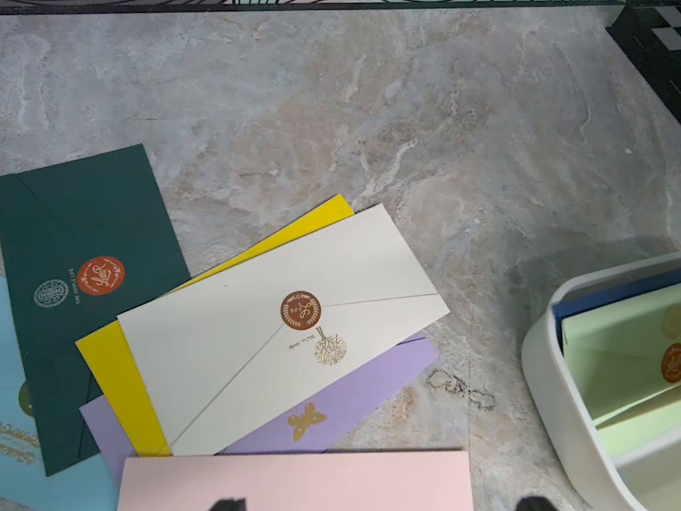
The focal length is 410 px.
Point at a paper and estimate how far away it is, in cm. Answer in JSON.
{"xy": [100, 419], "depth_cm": 26.3}
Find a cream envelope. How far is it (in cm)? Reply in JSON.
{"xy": [239, 344], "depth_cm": 29.8}
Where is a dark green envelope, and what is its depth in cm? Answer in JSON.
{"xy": [88, 239], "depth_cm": 30.9}
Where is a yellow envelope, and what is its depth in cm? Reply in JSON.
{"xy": [104, 347], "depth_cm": 27.8}
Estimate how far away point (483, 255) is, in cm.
37.7
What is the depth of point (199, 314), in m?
0.301
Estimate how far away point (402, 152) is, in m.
0.411
